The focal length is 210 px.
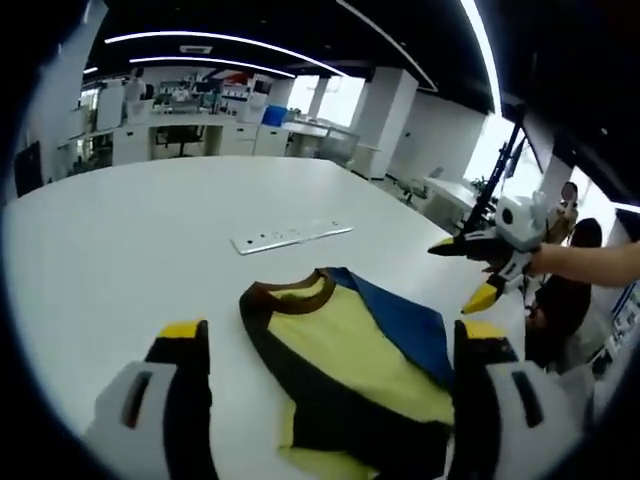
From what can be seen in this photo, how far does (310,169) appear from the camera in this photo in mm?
908

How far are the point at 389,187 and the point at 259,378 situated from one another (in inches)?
178.00

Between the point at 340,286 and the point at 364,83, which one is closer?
the point at 340,286

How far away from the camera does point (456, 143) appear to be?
3.984 metres

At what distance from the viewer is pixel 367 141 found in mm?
4243

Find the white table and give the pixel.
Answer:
(120, 250)

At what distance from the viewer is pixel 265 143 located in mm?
2142

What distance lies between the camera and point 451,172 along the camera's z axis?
4.233 meters

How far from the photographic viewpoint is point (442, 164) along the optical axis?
4.324 m

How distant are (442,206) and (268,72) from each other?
7.024 meters

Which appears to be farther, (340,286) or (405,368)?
(340,286)

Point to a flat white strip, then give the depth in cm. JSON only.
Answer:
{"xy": [291, 237], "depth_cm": 43.2}

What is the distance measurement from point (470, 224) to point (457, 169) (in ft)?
13.885

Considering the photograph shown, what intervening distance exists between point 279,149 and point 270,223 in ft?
7.014

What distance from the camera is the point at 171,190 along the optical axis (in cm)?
43.9

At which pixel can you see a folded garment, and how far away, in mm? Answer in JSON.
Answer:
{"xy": [350, 355], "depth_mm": 238}

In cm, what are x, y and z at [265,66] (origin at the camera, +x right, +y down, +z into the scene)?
(-208.1, -547.6, 501.8)

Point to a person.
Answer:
(575,260)

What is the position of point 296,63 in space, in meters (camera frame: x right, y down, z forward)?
(-1.043, -5.419, 5.000)

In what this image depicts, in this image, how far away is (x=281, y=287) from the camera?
0.294 meters

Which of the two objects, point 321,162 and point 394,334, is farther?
point 321,162
